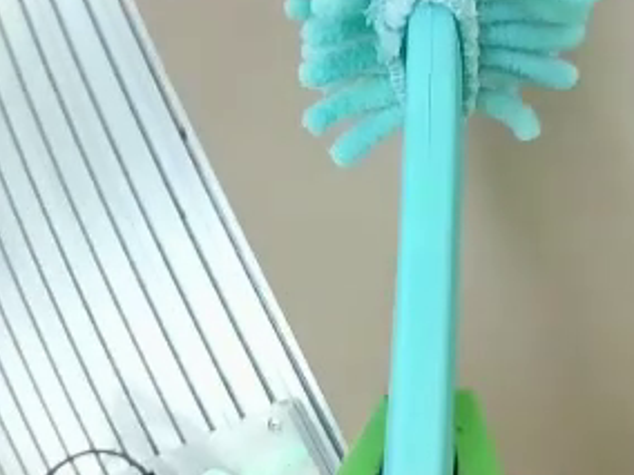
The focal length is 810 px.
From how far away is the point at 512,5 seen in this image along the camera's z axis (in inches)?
5.81

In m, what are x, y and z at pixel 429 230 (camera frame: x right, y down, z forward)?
(0.018, -0.001, 0.125)

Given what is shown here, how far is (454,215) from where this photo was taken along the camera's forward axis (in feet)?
0.41

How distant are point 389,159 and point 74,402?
39.5 centimetres

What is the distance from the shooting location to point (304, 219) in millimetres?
436

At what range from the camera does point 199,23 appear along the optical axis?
44.7 centimetres

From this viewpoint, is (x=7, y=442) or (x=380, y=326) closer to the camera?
(x=380, y=326)

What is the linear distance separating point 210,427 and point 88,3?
0.36 metres

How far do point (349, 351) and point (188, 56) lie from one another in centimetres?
18.9

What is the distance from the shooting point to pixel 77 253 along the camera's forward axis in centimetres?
65.1

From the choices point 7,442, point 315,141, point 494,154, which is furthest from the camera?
point 7,442

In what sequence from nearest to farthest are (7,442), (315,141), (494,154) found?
(494,154), (315,141), (7,442)

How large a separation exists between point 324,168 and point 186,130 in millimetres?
211

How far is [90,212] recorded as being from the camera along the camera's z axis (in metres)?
0.64

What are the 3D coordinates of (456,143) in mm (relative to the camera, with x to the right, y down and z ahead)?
(23, -15, 130)

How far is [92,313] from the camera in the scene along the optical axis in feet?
2.13

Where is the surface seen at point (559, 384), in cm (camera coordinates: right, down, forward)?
(12.3, 7.6, 39.5)

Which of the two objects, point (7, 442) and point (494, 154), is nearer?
point (494, 154)

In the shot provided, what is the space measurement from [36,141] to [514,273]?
436 mm

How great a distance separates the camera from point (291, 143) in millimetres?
435

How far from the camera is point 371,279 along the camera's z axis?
427mm

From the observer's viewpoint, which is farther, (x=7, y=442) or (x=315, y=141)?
(x=7, y=442)

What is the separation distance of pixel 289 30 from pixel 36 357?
403 mm
